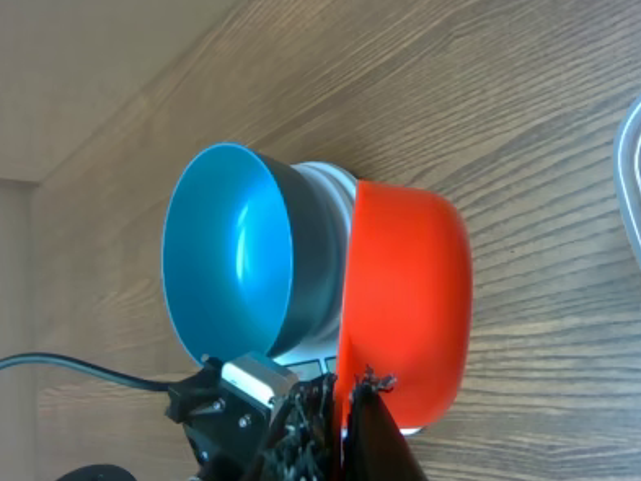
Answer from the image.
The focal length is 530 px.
(1) camera-to-spot at pixel (167, 333) minus camera-to-spot at pixel (552, 294)? No need to be exact. Don't use digits.
Solution: Thirty-three centimetres
(2) camera-to-spot at pixel (51, 114) minus camera-to-spot at pixel (584, 211)? No need to be exact. Don't use digits.
Solution: Forty-six centimetres
(3) camera-to-spot at pixel (201, 431) minus camera-to-spot at pixel (302, 432)? No need to be exact. Don't use digits.
Solution: Twenty-five centimetres
(4) how far is it the spot at pixel (302, 432) to the spot at pixel (201, 431)
No need to be exact. Don't use digits.
Solution: Twenty-seven centimetres
